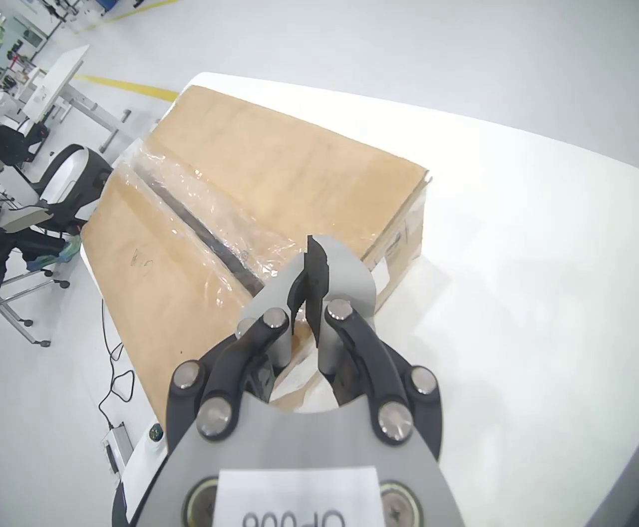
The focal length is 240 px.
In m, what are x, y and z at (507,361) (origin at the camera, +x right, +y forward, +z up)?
(0.190, 0.223, -0.109)

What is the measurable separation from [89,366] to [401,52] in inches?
97.42

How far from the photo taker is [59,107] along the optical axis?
121.18 inches

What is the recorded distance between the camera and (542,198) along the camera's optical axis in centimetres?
24.8

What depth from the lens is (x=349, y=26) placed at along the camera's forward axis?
4.522ft

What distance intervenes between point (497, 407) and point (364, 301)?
23.7 cm

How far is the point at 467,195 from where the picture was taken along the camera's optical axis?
0.282m

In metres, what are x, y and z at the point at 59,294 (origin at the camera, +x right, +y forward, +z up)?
(-1.923, 1.686, -0.329)

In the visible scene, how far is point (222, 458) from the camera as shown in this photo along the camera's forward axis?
52 millimetres

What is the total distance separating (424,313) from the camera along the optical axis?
0.868ft

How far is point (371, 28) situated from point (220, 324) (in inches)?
70.77

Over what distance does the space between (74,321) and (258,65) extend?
84.00 inches

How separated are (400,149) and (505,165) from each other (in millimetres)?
131

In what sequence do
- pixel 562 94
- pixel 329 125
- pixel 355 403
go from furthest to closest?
pixel 562 94
pixel 329 125
pixel 355 403

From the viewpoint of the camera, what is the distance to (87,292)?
154.6cm

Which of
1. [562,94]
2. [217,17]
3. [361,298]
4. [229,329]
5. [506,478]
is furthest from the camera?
[217,17]

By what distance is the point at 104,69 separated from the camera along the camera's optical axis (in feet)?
9.335

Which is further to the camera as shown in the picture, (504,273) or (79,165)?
(79,165)

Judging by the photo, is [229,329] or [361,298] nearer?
[361,298]

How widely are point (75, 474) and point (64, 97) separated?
2353mm

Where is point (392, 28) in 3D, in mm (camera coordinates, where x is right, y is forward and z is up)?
(431, 1250, 1226)

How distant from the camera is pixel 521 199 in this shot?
257 millimetres

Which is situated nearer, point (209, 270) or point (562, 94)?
point (209, 270)
